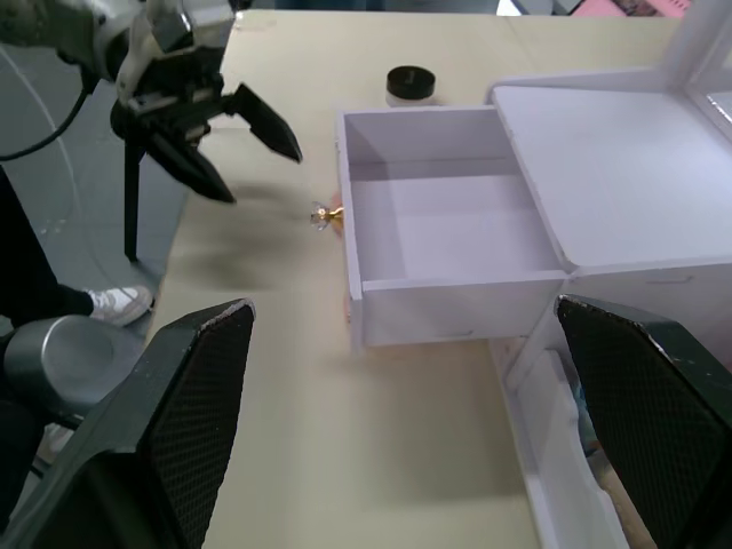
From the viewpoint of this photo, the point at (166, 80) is 12 in away.
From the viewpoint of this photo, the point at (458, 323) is 9 in away.
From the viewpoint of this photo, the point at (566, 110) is 11 in away.
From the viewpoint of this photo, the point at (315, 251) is 14 in away.
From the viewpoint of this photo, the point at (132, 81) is 11 in away.
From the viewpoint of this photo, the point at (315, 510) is 9 in away.
